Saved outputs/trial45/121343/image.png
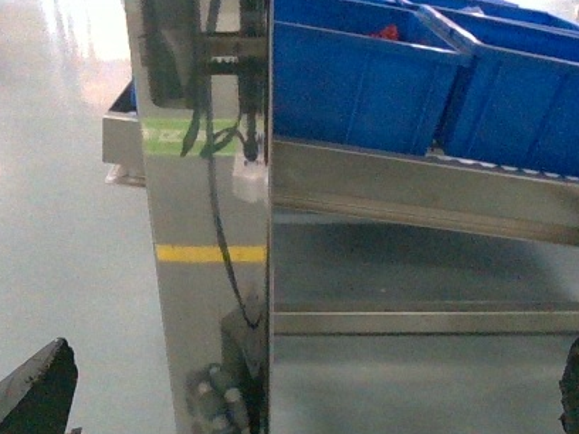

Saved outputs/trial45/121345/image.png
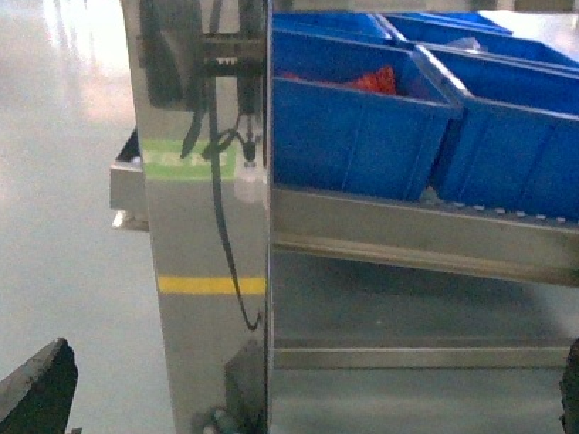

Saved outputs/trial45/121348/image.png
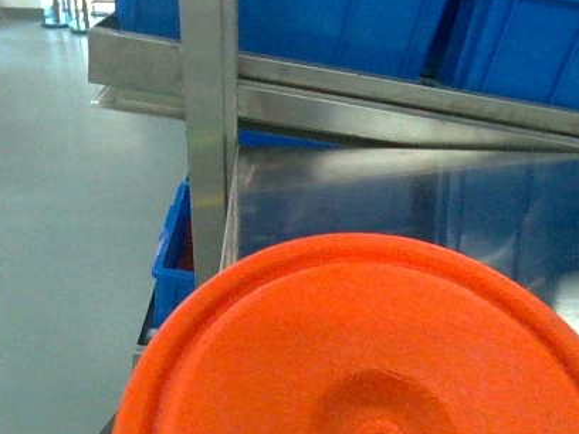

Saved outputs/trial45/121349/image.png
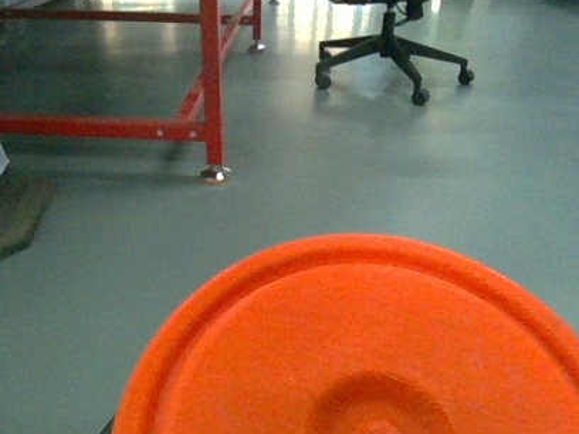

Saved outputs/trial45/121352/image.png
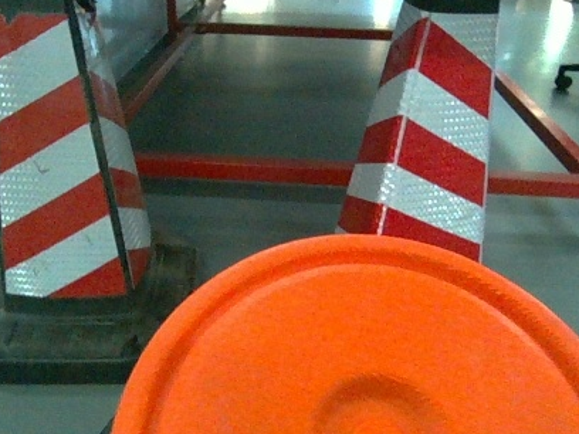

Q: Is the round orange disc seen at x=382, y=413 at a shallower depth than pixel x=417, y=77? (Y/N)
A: Y
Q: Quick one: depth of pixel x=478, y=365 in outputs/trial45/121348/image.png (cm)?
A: Around 7.0 cm
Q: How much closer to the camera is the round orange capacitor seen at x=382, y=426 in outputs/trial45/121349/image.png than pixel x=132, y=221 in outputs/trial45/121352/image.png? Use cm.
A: 80.0 cm
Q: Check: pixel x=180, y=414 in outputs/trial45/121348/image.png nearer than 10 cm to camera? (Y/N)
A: Y
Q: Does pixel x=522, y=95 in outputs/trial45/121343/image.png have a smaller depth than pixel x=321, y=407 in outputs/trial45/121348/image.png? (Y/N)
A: N
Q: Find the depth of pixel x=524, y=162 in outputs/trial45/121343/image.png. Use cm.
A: Around 91.1 cm
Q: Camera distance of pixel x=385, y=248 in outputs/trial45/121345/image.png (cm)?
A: Around 90.4 cm
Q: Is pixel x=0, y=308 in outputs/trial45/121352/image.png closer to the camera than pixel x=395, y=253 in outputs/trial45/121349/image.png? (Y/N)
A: N
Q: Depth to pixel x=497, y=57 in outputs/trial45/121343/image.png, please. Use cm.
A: Around 81.3 cm
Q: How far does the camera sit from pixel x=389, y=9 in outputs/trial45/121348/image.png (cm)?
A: Around 80.2 cm
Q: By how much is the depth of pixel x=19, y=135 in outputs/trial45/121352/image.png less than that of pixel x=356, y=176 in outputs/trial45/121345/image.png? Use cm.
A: 14.6 cm
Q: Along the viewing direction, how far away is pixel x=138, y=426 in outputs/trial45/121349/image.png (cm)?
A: Around 6.7 cm
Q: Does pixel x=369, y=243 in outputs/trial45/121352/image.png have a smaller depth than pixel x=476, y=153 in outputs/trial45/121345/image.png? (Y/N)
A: Y
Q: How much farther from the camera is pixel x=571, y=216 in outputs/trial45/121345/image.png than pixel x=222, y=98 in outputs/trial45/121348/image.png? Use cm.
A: 25.2 cm
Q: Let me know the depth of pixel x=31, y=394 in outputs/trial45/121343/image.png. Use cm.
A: Around 8.1 cm
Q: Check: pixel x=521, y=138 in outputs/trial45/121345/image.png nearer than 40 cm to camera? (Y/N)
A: N
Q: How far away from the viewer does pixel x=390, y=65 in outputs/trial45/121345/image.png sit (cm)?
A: Around 111.9 cm
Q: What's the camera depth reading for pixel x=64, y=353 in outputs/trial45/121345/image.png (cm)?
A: Around 9.2 cm
